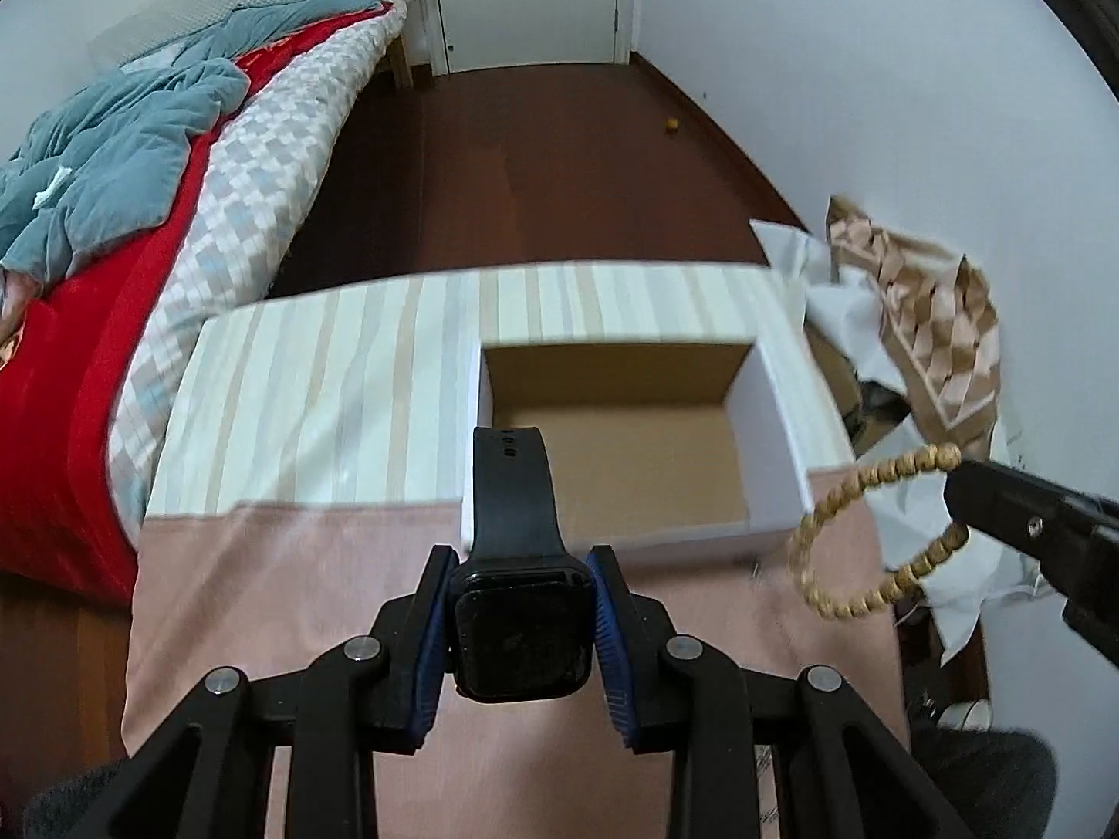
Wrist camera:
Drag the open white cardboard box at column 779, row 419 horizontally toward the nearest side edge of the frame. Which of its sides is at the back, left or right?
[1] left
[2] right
[1] left
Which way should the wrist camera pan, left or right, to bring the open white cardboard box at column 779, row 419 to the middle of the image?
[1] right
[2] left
[1] right
